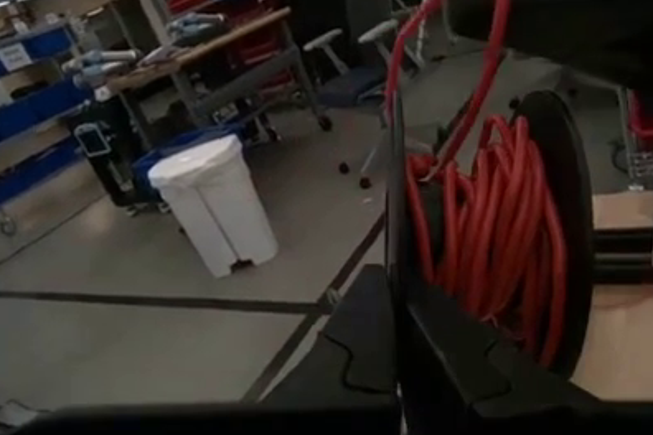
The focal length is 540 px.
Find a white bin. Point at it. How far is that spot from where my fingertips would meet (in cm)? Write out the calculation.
Where the fingertips would meet: pixel (404, 297), depth ≈ 11.0 cm
White bin: pixel (203, 180), depth ≈ 241.4 cm
Forward = object depth − fingertip depth = 241.4 − 11.0 = 230.4 cm
Right of the fingertips ≈ -69.3 cm
Down from the fingertips ≈ -12.6 cm
Total distance = √(forward² + right² + down²) = √(230.4² + (-69.3)² + (-12.6)²) = 240.9 cm
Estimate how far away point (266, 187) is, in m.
3.602
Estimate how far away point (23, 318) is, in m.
3.101
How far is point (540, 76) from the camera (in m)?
3.450
